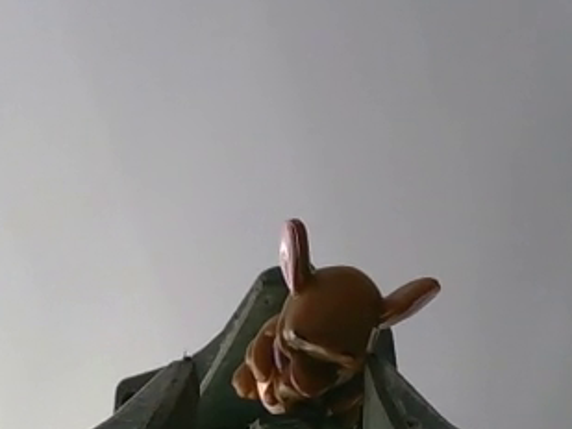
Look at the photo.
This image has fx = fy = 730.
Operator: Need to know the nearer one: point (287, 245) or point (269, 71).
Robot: Point (287, 245).
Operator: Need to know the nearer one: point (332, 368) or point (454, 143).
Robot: Point (332, 368).
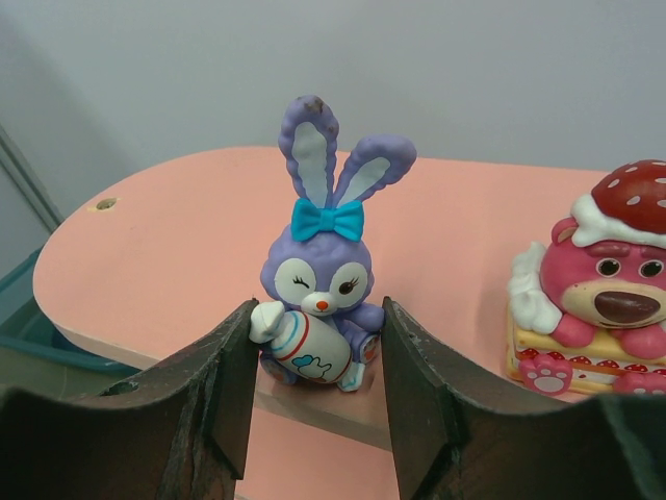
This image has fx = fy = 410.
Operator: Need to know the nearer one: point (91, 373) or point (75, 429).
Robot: Point (75, 429).
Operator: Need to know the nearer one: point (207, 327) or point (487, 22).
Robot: Point (207, 327).
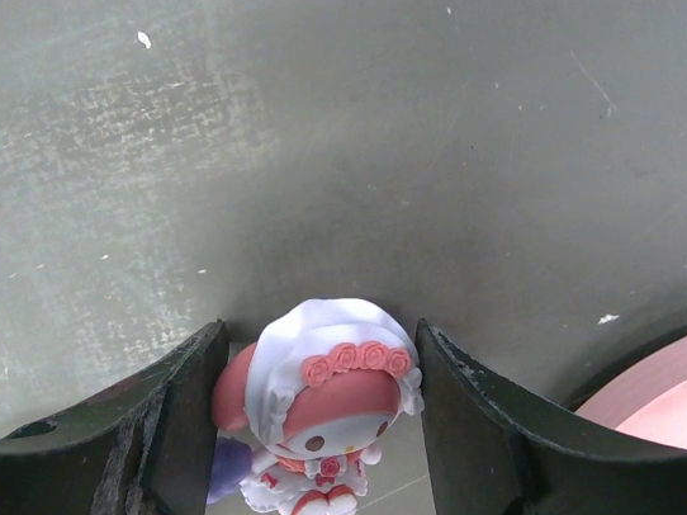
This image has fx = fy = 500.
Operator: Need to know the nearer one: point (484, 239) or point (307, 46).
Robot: Point (307, 46).
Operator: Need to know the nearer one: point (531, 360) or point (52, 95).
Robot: Point (52, 95).
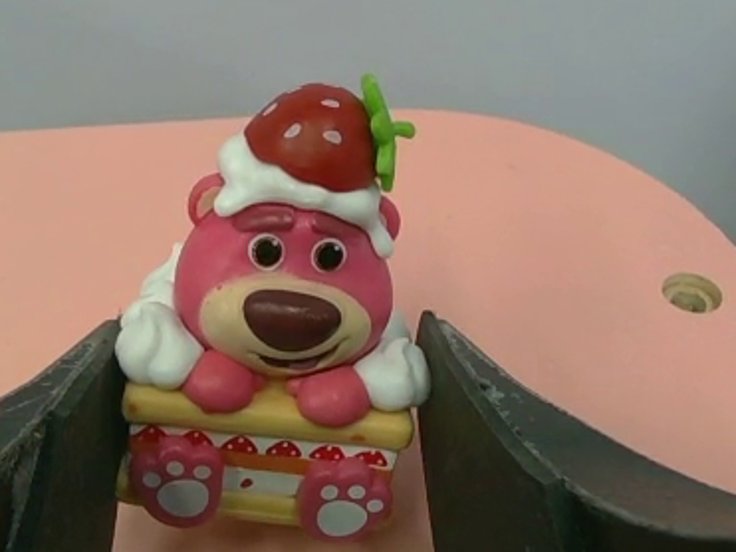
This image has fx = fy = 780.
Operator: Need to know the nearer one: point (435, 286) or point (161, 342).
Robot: Point (161, 342).
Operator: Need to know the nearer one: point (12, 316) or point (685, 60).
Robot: Point (12, 316).
